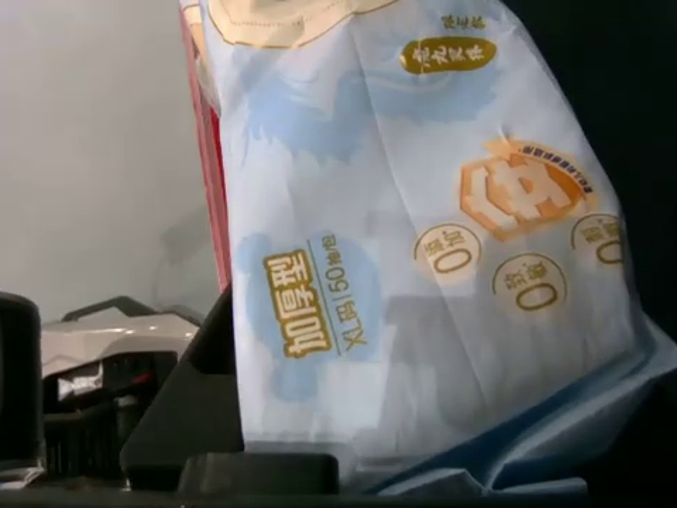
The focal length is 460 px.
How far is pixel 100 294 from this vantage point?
109.5 centimetres

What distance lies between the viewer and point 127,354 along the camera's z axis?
2.984 ft

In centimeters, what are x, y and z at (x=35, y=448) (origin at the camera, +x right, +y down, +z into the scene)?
(-26.9, 17.3, 42.8)

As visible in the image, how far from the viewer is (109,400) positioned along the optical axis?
2.902ft

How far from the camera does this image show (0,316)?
17.42 inches

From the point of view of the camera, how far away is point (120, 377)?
35.31 inches

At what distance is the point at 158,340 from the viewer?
910 millimetres

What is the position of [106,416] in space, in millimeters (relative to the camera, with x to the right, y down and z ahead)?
(-420, 298, 867)

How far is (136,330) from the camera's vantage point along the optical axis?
91.5cm

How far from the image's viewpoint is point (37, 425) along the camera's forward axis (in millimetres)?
438

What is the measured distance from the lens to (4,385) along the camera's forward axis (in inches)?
16.65
